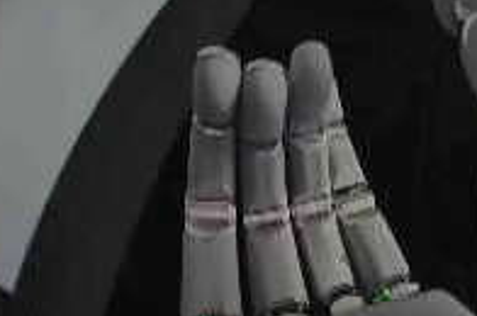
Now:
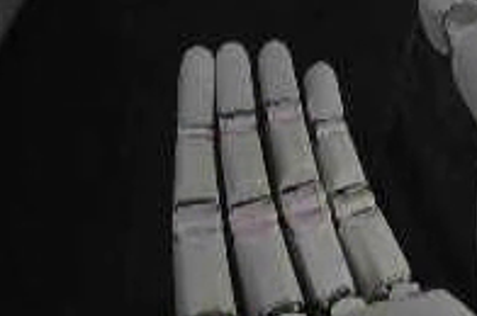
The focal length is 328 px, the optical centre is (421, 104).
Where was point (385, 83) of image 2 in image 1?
[400, 216]
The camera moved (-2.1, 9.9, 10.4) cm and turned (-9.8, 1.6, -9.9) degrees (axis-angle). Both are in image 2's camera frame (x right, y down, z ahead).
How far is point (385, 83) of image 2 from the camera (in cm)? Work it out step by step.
In image 1: (400, 216)
Lens distortion: too large to triangulate
Estimated depth: about 65.8 cm
